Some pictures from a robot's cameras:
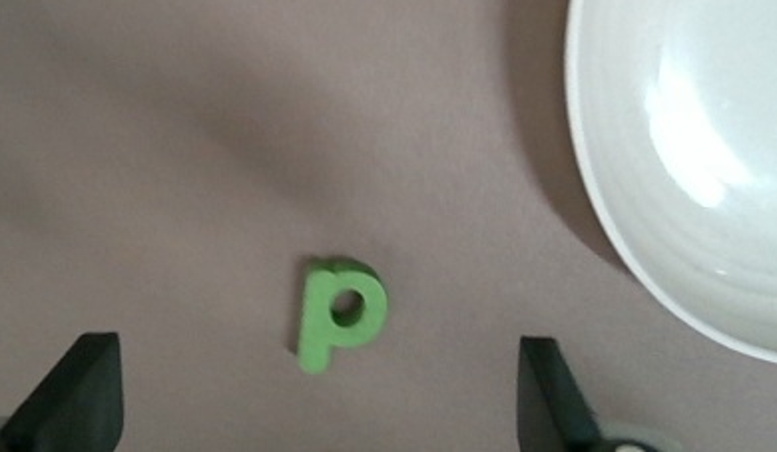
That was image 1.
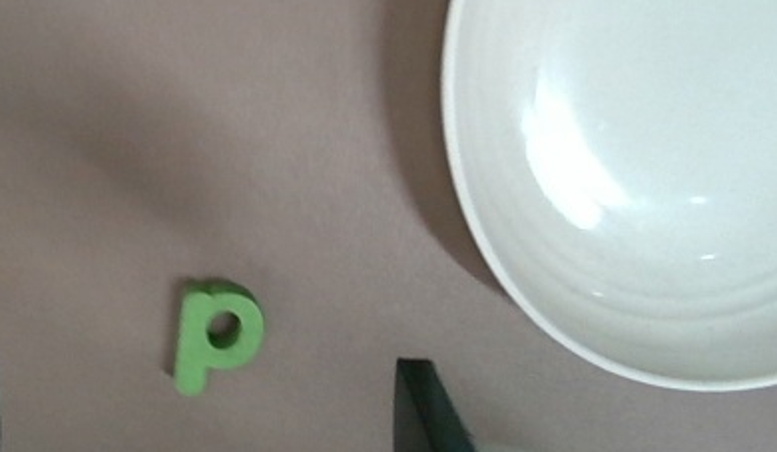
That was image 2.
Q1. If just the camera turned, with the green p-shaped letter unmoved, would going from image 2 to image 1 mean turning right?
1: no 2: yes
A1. 1

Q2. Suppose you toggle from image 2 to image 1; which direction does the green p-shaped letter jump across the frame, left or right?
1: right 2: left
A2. 1

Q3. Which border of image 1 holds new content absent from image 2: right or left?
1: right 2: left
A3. 2

